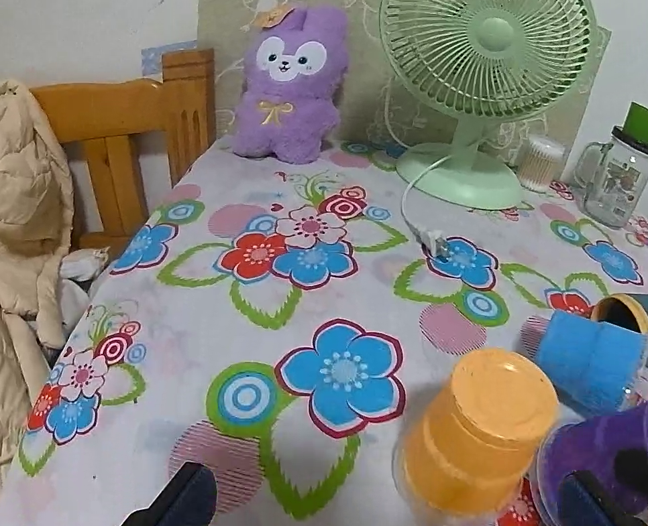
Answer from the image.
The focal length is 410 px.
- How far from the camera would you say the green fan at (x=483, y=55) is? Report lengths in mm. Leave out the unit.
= 335
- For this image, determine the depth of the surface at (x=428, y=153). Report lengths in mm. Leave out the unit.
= 537
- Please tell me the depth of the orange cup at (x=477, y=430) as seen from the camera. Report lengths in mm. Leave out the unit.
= 148
